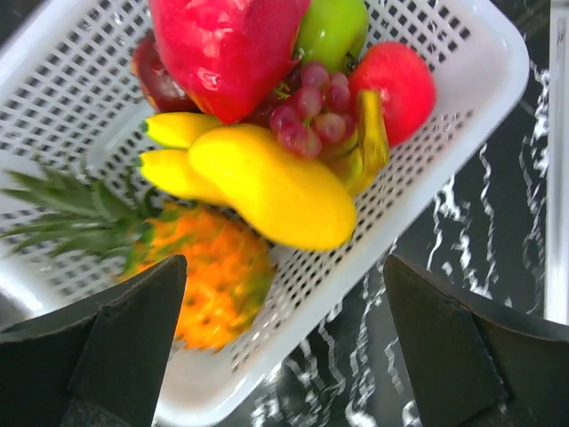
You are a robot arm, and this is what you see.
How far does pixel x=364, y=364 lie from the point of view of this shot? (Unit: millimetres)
333

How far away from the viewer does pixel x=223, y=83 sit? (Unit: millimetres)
192

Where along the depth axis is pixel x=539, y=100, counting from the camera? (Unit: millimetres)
329

